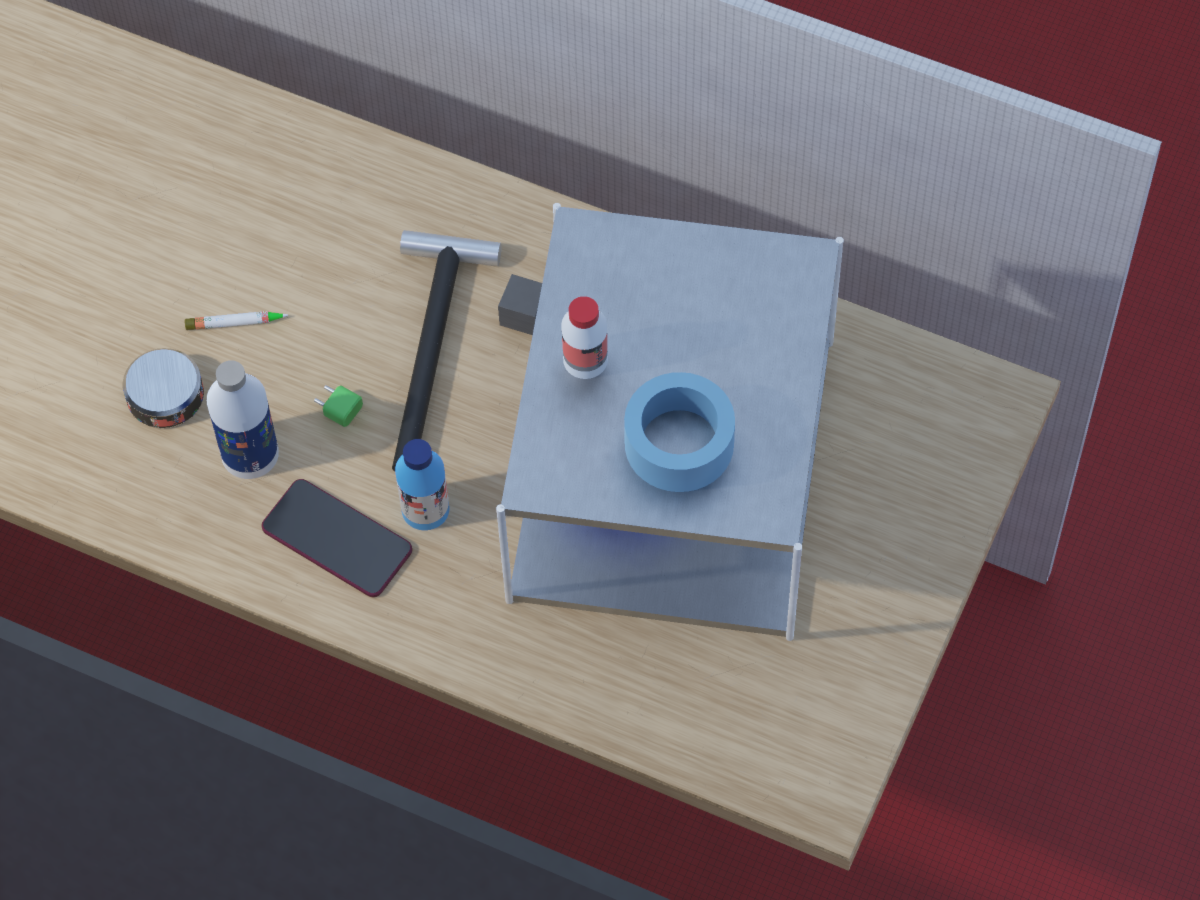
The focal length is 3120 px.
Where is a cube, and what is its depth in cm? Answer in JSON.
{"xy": [519, 304], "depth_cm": 340.7}
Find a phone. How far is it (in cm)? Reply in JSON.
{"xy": [337, 537], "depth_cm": 331.7}
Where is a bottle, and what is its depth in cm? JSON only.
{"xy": [242, 422], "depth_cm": 325.1}
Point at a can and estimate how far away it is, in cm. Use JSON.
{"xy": [163, 388], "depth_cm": 337.5}
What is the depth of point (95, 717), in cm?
306.4
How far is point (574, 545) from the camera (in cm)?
330.0
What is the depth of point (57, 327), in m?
3.45
